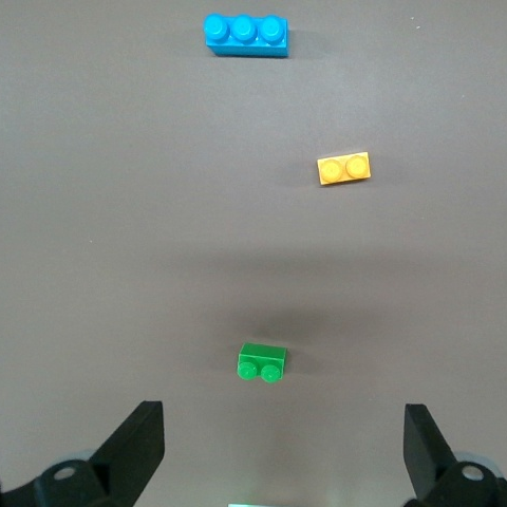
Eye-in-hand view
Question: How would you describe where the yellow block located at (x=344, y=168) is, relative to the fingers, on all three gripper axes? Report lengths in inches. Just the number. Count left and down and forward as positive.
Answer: [-2.0, -5.6, 14.3]

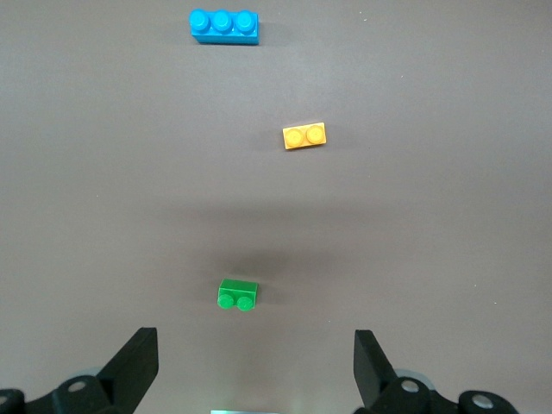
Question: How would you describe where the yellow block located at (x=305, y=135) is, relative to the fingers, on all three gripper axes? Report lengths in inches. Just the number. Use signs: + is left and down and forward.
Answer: [-2.0, -5.7, 14.2]

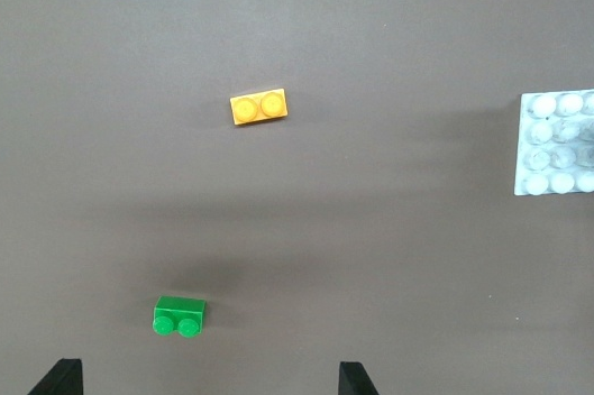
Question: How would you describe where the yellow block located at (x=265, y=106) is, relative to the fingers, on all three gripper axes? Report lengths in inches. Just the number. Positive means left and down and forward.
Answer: [-1.5, -5.8, 14.0]

